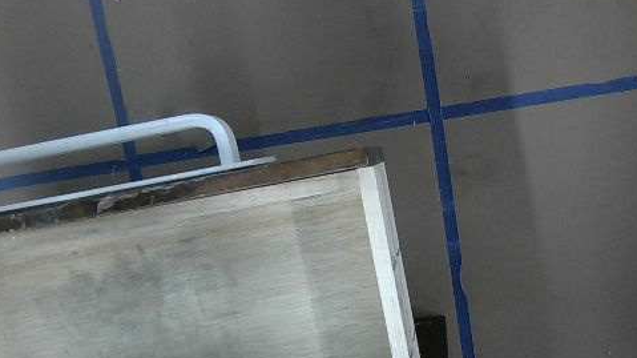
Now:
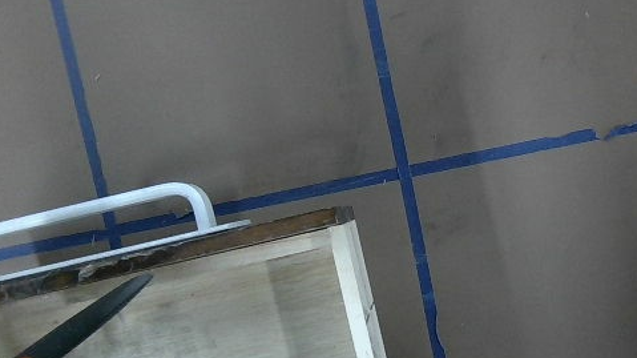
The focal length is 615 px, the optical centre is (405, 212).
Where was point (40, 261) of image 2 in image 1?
[59, 190]
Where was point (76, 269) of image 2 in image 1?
[95, 200]
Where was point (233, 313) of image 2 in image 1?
[255, 252]
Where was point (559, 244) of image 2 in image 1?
[593, 196]
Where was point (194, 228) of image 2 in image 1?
[217, 162]
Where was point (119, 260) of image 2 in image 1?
[139, 192]
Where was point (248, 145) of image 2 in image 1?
[273, 79]
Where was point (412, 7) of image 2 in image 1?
out of view
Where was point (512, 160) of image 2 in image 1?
[550, 106]
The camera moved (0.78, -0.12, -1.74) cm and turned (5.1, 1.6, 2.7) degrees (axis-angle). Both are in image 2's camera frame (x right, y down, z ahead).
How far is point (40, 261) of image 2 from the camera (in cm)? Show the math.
Match in image 1: (59, 190)
Lens distortion: small
Corrected for the turn = (59, 190) rotated by (-5.1, -1.6, -2.7) degrees = (36, 262)
Parallax in x = 36 − 40 = -4 px, too small to triangulate
Estimated depth ≈ 50.7 cm
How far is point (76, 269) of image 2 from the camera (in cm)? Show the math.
Match in image 1: (95, 200)
Lens distortion: small
Corrected for the turn = (95, 200) rotated by (-5.1, -1.6, -2.7) degrees = (73, 270)
Parallax in x = 73 − 76 = -3 px, too small to triangulate
Estimated depth ≈ 32.5 cm
